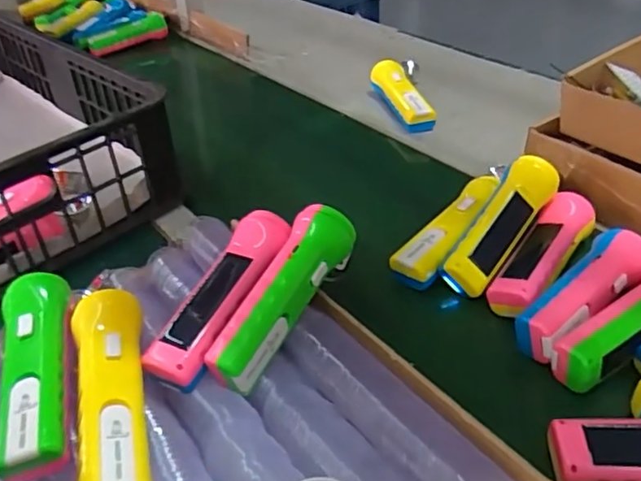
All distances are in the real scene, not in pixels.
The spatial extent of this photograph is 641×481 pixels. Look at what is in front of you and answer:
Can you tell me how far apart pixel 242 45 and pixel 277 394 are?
80.0 cm

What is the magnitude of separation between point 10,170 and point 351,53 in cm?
72.7

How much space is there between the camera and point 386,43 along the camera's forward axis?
110.0 cm

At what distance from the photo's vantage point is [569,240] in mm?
565

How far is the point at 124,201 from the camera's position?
25.34 inches

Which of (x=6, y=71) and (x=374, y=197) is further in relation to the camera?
(x=6, y=71)

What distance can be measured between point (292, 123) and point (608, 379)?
24.66 inches

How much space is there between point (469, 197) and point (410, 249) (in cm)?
10.0

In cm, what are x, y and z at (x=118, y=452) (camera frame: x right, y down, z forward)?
(-12.4, 12.9, 36.2)

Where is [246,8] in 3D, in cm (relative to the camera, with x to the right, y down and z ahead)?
(-17.3, -53.9, 129.7)

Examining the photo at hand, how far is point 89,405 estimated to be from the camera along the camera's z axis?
0.382m

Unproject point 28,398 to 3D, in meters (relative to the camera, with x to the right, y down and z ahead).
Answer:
(-0.197, 0.106, 0.394)

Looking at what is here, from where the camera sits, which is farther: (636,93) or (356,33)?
(356,33)

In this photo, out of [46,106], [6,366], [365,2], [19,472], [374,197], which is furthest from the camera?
[365,2]

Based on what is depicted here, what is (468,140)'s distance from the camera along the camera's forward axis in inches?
31.69

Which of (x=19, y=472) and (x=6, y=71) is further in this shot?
(x=6, y=71)

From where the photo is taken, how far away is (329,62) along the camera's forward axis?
3.435ft

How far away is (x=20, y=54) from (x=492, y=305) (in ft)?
2.648

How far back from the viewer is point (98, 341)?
0.410m

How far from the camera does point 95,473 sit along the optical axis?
35.1 centimetres

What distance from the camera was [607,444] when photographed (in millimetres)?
403

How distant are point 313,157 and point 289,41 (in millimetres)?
357

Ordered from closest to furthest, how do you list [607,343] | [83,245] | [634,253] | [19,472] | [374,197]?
[19,472]
[607,343]
[634,253]
[83,245]
[374,197]
